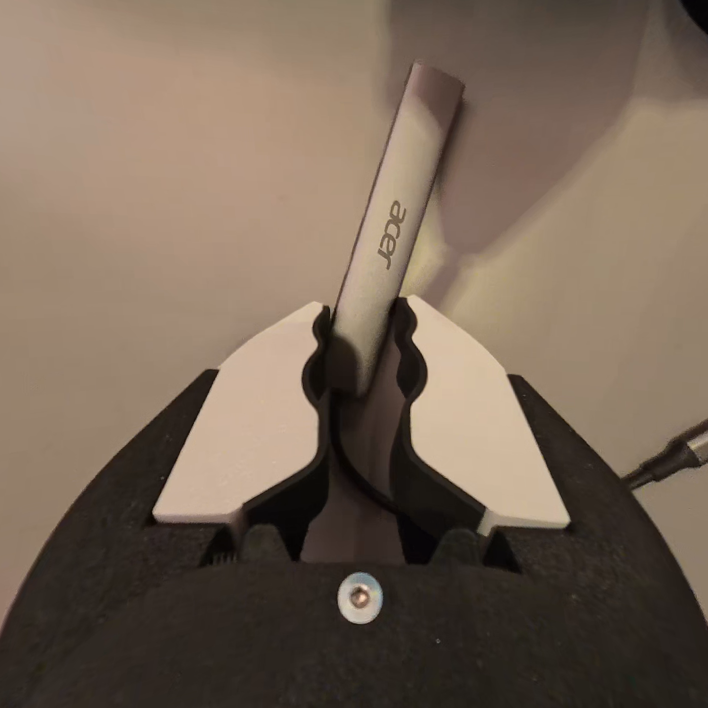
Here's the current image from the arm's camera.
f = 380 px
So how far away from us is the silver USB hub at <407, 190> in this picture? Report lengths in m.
0.129
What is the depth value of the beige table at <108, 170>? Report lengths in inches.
5.7
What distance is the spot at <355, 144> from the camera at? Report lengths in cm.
14.1
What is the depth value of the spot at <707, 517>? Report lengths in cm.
14.8
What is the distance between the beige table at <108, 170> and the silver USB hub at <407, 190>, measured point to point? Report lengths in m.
0.115
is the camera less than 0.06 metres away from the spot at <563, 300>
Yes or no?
no
